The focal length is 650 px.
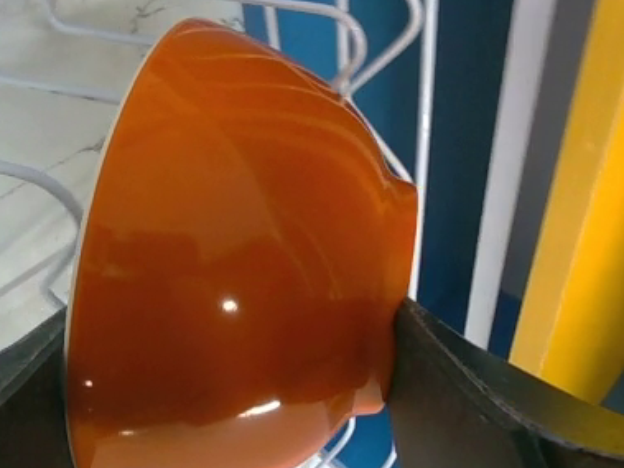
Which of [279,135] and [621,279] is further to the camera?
[621,279]

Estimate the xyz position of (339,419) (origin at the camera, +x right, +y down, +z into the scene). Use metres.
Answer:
(0.005, 0.037, 0.130)

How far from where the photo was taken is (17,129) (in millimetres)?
197

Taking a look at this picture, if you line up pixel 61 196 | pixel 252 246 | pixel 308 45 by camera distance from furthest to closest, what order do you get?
pixel 308 45 → pixel 61 196 → pixel 252 246

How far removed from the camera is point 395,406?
13.3cm

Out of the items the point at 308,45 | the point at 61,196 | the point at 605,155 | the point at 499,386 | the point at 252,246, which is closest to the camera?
the point at 499,386

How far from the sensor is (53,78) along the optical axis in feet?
0.65

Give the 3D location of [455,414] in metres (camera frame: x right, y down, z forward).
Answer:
(0.021, 0.026, 0.097)

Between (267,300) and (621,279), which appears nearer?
(267,300)

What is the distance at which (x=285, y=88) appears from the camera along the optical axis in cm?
12.7

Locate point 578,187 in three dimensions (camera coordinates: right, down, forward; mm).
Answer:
(75, -13, 190)

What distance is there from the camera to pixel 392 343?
0.439 ft

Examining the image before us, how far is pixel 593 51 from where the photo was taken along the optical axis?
0.17m

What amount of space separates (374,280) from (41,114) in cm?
13.2

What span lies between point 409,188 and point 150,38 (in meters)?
0.12

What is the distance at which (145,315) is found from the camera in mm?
107

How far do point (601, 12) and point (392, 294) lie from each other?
8.7cm

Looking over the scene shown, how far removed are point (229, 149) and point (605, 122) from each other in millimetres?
108

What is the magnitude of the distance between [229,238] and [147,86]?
0.03 meters

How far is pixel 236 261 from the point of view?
113 mm

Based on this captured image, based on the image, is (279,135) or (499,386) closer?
(499,386)

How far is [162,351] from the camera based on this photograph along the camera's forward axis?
10.7 centimetres
